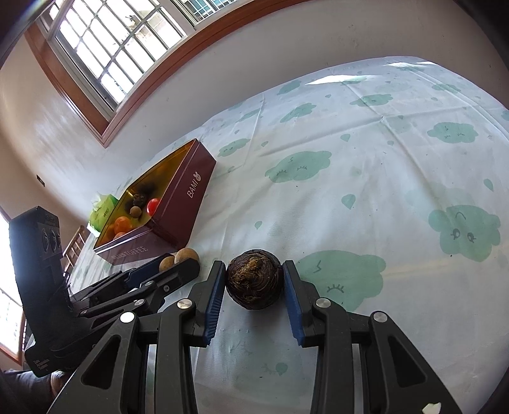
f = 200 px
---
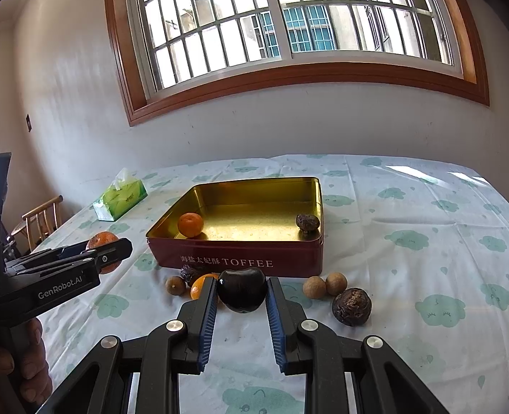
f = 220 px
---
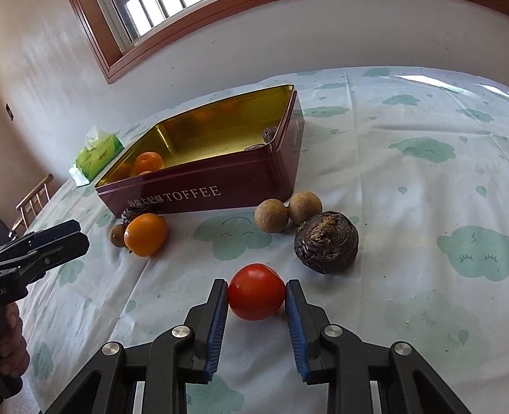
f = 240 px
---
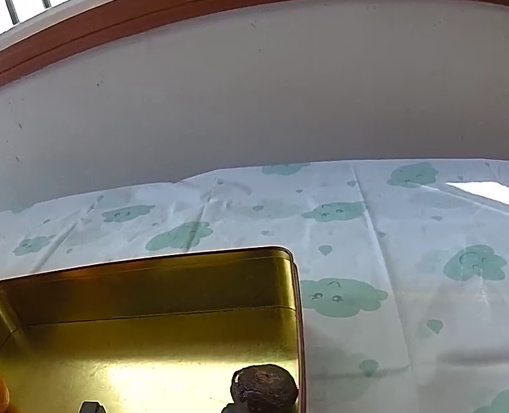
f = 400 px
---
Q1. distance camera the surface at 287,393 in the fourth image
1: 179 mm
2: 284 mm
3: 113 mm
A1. 1

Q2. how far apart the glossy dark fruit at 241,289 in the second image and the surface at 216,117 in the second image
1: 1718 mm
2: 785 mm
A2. 2

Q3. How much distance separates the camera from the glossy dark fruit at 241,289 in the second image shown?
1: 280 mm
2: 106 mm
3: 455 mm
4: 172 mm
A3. 2

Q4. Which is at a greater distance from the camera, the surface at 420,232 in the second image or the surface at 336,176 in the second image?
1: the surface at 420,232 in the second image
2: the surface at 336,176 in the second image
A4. 2

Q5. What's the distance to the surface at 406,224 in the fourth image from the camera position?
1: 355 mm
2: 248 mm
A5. 1

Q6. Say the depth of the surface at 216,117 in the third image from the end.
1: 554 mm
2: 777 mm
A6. 2

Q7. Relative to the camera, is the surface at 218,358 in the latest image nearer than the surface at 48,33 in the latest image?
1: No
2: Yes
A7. 2

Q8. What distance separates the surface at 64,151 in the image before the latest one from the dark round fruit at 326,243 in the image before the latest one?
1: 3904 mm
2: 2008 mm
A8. 2

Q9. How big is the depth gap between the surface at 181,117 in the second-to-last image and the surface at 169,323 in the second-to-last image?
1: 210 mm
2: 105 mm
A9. 1

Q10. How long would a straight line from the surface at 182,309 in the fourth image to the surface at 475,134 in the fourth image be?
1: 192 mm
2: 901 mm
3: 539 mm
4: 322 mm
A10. 3

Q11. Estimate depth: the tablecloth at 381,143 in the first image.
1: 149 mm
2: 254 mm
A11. 1

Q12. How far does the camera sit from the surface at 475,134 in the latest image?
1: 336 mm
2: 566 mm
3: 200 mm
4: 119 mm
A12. 2

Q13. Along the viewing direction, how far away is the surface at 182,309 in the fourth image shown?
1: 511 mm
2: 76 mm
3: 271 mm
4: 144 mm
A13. 3

